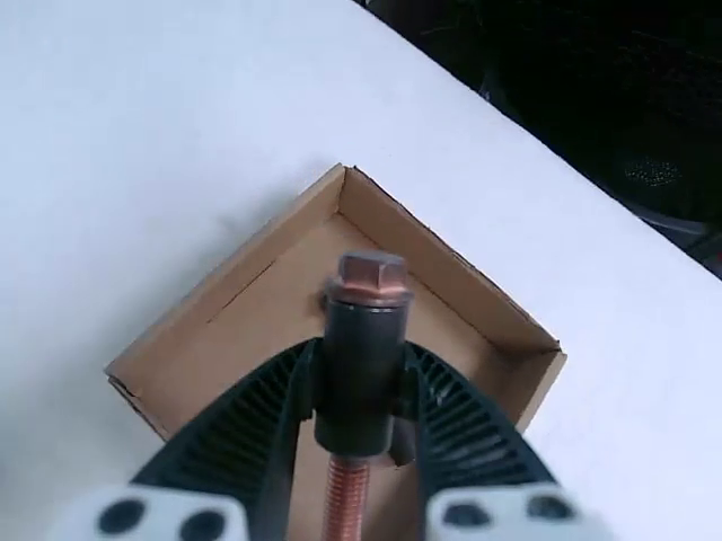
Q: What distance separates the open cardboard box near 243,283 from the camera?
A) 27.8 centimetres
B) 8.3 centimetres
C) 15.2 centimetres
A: A)
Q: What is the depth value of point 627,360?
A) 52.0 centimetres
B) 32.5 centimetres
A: B)
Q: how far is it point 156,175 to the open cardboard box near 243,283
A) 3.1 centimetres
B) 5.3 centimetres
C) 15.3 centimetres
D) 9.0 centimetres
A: D)
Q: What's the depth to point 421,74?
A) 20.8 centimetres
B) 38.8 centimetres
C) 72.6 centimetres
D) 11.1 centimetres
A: B)
